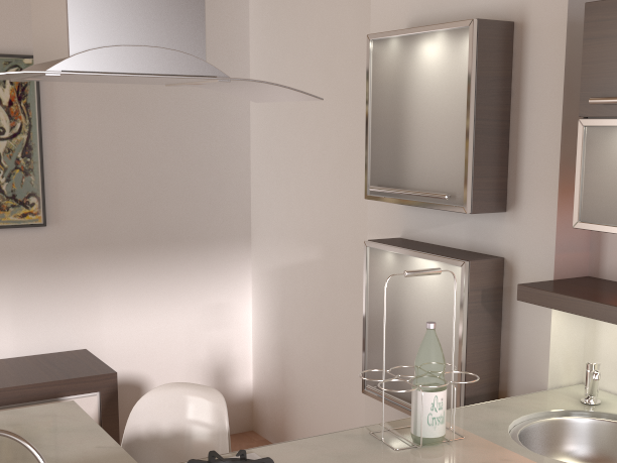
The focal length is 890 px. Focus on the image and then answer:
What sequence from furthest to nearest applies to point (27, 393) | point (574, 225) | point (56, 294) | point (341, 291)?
point (56, 294), point (341, 291), point (27, 393), point (574, 225)

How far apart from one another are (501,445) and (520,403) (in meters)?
0.37

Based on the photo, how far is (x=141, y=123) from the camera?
4568mm

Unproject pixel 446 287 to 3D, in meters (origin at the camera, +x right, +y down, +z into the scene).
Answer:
(0.46, 0.19, 2.95)

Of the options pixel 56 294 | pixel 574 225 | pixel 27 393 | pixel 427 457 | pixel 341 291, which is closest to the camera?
pixel 427 457

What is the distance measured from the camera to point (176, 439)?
3014 mm

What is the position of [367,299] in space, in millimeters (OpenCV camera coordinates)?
(224, 256, 3374)

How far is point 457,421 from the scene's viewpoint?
248 centimetres

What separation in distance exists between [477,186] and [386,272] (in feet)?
1.86

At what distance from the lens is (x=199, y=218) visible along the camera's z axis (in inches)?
188

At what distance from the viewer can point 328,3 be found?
161 inches

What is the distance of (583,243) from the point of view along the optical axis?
9.14 feet

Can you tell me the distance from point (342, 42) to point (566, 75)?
5.00 ft

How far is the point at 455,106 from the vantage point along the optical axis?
2.87m

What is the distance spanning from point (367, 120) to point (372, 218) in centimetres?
47

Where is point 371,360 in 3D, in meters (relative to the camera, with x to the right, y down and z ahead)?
(0.24, 0.49, 3.37)

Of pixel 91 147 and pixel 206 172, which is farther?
pixel 206 172

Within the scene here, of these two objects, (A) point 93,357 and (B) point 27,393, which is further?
(A) point 93,357

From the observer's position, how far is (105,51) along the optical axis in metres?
1.55

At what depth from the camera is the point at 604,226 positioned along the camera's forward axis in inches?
92.3

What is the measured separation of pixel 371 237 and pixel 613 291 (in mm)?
1243

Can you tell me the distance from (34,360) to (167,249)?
883 millimetres

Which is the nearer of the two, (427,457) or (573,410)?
(427,457)
